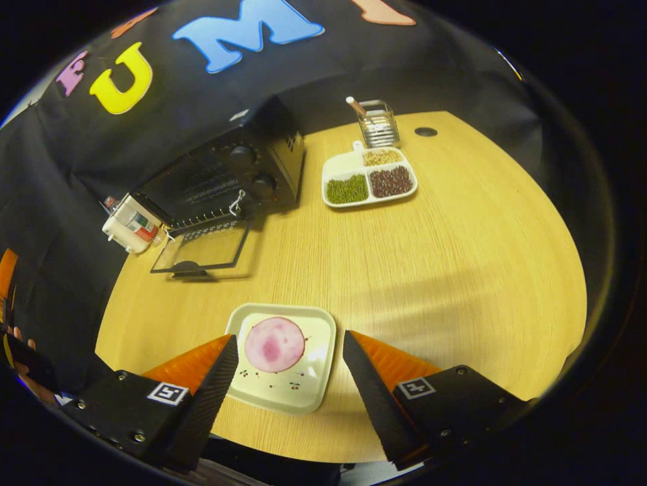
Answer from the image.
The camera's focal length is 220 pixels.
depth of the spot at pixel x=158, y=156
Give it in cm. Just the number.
55.0
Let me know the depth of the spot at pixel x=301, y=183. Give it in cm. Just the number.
40.8
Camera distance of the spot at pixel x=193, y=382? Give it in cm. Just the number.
6.8
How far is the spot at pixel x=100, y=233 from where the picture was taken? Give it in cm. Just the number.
49.5
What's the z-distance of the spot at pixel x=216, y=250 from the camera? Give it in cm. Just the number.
31.1
